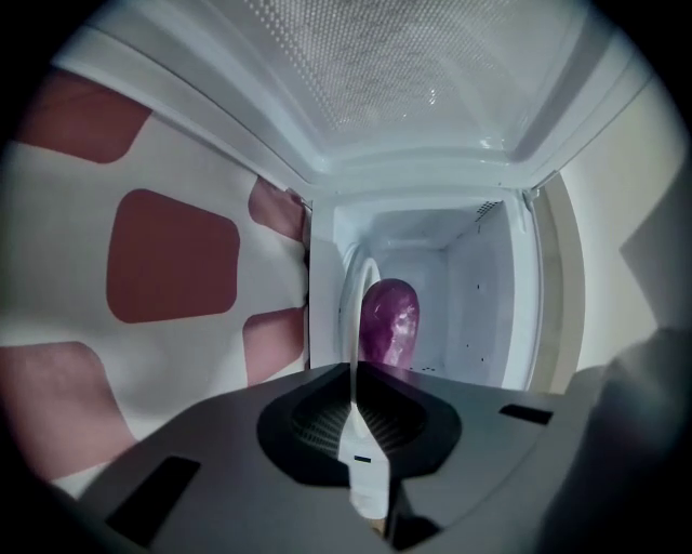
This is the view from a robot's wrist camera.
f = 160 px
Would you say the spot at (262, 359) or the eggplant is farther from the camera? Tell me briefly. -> That would be the spot at (262, 359).
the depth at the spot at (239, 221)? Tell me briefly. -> I'd say 106 millimetres.
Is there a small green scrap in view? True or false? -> false
